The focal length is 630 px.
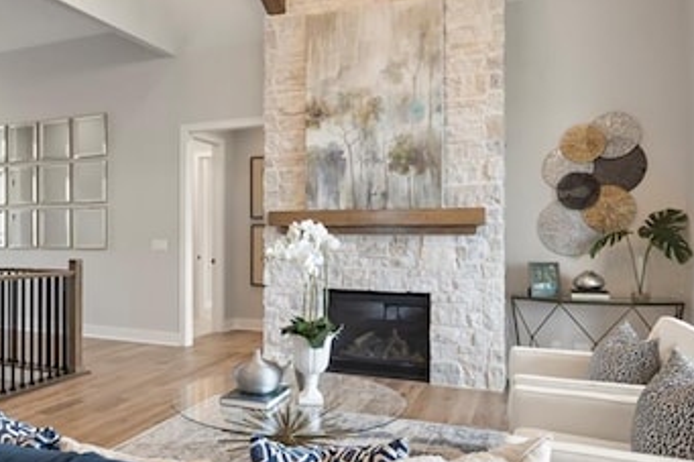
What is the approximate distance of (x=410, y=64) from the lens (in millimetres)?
5263

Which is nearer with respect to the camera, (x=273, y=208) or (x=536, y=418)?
(x=536, y=418)

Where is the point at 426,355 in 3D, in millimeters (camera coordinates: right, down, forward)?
(628, 1041, 5410)

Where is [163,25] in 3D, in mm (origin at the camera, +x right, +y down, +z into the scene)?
(-1901, -2121, 6251)

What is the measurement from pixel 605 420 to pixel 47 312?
4203 millimetres

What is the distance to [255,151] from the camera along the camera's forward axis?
775cm

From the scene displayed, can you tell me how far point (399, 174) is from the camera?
17.4ft

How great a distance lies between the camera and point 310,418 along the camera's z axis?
103 inches

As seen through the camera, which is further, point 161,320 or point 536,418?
point 161,320

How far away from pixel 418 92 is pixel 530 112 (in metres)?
1.03

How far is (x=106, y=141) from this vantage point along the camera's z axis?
22.1ft

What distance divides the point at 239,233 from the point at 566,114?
406 centimetres

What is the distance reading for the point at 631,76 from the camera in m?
5.42

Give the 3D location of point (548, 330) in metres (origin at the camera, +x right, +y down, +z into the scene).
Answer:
(1.63, 0.84, 5.58)

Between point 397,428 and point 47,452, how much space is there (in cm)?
286

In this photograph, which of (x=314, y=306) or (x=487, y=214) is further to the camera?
(x=487, y=214)

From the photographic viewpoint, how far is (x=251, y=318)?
786 centimetres

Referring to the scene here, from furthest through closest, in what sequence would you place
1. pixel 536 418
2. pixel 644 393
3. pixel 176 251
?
pixel 176 251 > pixel 536 418 > pixel 644 393

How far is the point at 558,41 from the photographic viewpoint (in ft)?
18.3

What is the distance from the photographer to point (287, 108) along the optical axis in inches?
224

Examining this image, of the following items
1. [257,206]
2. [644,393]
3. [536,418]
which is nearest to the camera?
[644,393]

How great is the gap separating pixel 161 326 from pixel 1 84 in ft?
12.3

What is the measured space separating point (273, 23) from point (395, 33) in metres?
1.17
